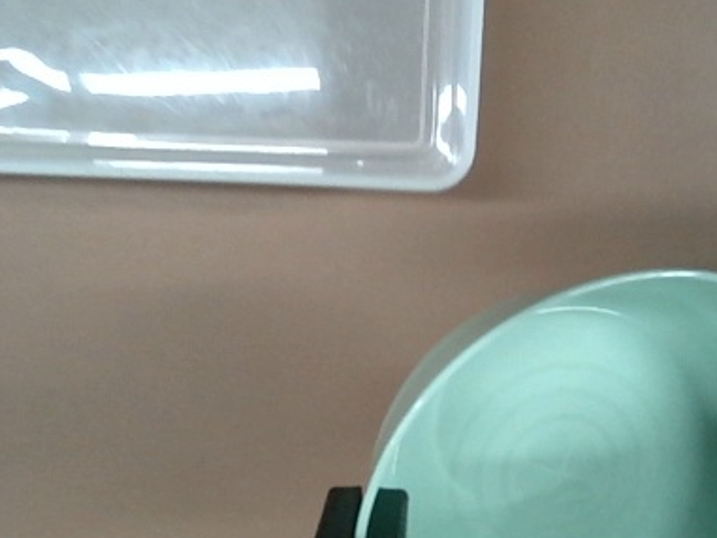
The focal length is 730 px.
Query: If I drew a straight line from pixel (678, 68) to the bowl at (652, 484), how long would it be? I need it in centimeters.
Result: Close to 21.6 centimeters.
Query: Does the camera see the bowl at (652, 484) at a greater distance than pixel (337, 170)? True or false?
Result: false
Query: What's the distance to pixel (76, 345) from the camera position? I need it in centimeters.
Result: Approximately 36.8 centimeters.
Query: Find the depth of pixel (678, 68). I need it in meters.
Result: 0.329 meters from the camera.
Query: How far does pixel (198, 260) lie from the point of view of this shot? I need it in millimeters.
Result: Approximately 357 millimeters.
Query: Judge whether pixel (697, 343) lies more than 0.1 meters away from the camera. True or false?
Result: true
